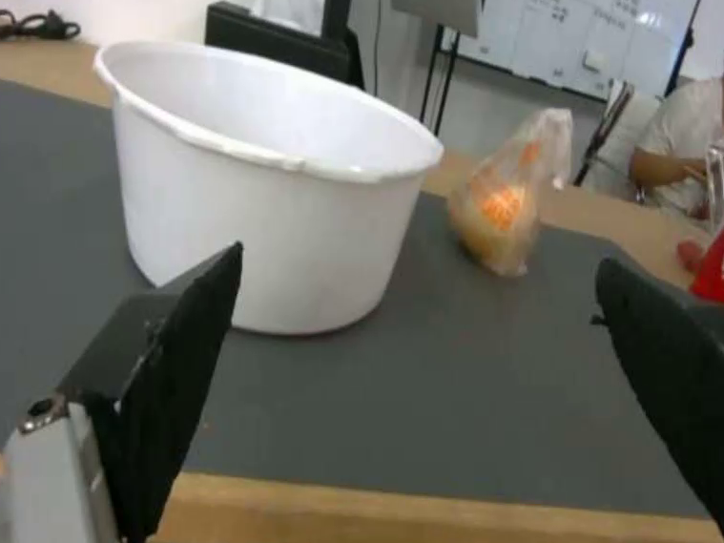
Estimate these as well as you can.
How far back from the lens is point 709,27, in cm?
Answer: 285.8 centimetres
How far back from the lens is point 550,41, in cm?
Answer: 280.8 centimetres
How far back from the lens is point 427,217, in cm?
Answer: 53.4 centimetres
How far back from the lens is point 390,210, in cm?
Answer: 28.6 centimetres
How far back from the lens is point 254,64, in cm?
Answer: 42.2 centimetres
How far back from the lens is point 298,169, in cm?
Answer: 24.2 centimetres
